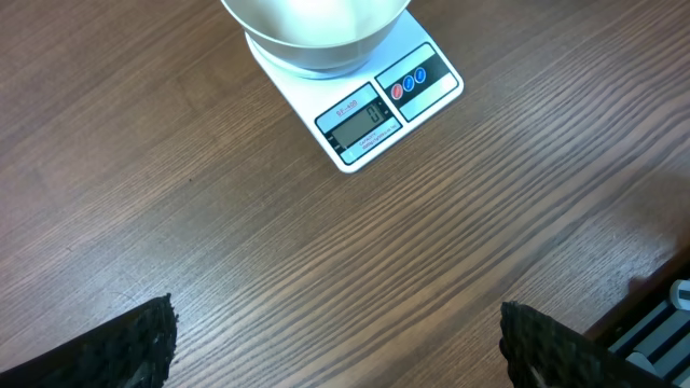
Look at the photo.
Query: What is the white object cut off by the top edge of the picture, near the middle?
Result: It is a white bowl.
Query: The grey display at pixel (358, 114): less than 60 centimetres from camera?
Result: yes
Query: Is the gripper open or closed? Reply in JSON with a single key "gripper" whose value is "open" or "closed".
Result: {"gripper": "open"}
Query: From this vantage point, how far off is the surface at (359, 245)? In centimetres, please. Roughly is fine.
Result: 33 centimetres
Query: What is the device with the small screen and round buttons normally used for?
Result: It is normally used for weighing things, such as ingredients in a kitchen.
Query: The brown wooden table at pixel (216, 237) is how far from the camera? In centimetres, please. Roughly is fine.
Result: 33 centimetres
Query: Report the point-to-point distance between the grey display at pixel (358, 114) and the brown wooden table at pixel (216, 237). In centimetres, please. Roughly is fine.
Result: 18 centimetres
